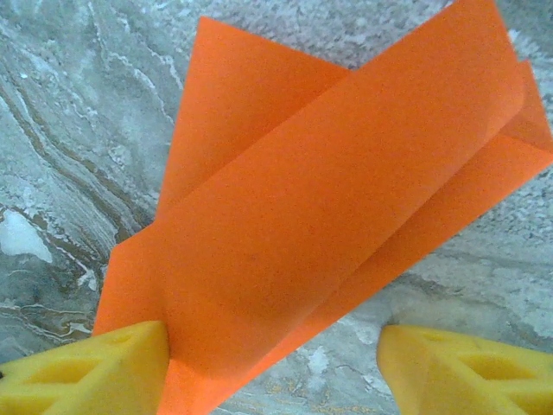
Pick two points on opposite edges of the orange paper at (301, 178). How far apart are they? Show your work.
Physical size ≈ 7.3 cm
Endpoints: (197, 36), (381, 287)
Size in the image = sqrt((381 - 197)^2 + (287 - 36)^2) = 311 px
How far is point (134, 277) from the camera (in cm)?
9.3
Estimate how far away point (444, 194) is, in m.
0.070
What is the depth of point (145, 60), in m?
0.081
